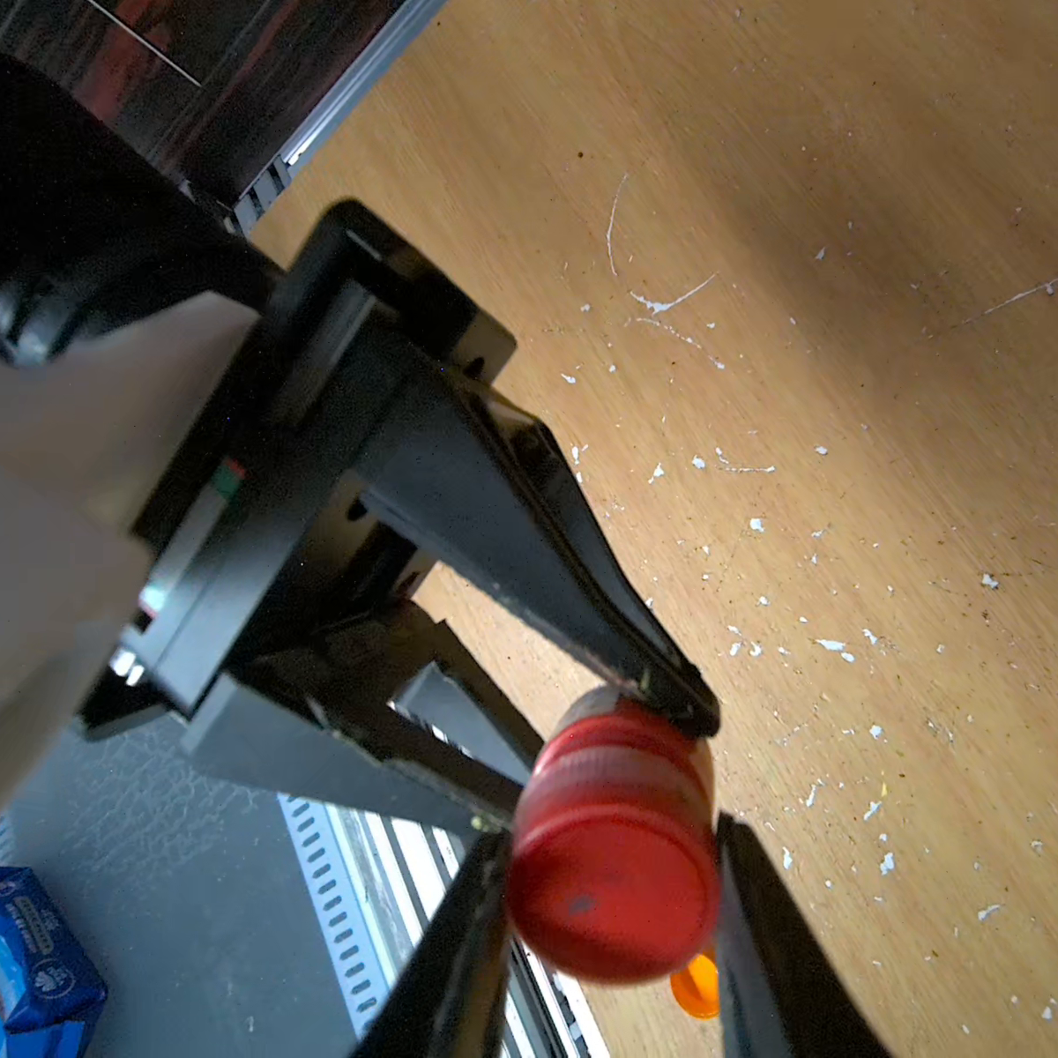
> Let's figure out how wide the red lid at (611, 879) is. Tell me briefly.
I'd put it at 1.1 in.
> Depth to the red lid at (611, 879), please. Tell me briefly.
Its depth is about 3.2 in.
